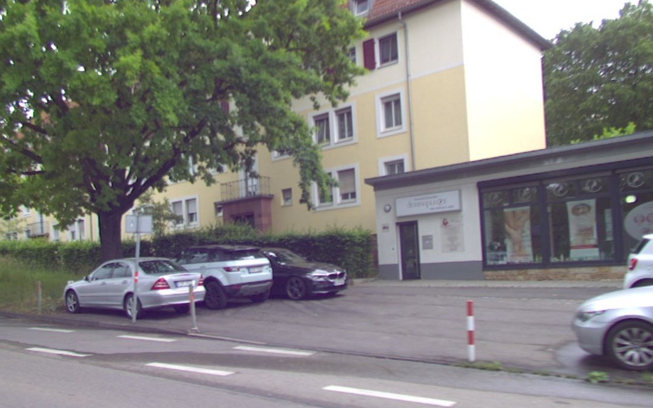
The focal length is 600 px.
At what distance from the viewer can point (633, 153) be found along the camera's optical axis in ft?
60.5

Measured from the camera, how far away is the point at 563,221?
2435 cm

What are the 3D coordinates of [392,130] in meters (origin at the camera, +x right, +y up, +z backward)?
(2.80, 3.10, -26.92)

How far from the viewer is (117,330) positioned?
12696mm

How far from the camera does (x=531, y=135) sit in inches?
1194

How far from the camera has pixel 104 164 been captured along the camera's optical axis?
17207 mm

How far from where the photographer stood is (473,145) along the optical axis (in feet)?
81.7

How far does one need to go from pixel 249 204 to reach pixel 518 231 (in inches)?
564

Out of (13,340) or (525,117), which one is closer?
(13,340)

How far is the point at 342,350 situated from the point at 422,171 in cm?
1662

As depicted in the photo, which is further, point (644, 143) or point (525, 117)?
point (525, 117)

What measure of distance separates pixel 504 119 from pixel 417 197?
771 centimetres

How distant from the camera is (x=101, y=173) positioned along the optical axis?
58.0 ft

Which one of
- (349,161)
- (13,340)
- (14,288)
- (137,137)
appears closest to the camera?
(13,340)

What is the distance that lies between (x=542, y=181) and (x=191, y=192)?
20762 mm

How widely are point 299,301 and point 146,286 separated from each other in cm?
467

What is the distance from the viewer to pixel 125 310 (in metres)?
13.7

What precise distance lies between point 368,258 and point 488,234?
4354 millimetres

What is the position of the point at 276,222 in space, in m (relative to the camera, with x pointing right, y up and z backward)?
(-2.57, -0.90, -30.43)

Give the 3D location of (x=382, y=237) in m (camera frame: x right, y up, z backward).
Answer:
(2.39, -1.44, -26.74)

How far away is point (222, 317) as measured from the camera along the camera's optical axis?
46.5 ft

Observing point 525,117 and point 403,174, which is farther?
point 525,117

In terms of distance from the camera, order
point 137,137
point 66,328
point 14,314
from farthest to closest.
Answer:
1. point 137,137
2. point 14,314
3. point 66,328
